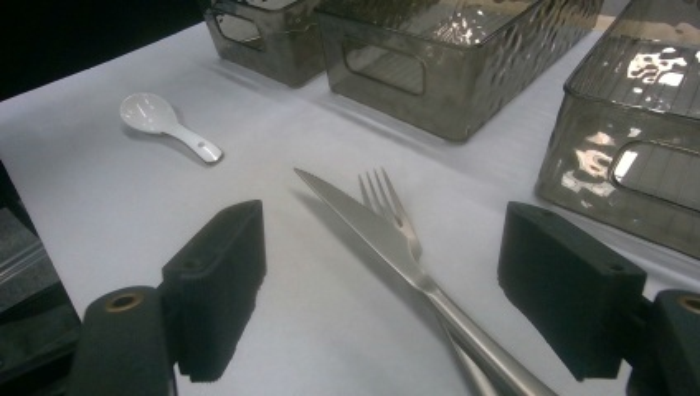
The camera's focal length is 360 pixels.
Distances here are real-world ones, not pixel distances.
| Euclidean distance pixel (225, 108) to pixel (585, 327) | 13.7 inches. |
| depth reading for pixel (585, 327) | 2.9 inches. |
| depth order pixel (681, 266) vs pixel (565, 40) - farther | Pixel (565, 40). |
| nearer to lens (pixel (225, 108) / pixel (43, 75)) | Pixel (225, 108). |
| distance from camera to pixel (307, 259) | 8.6 inches. |
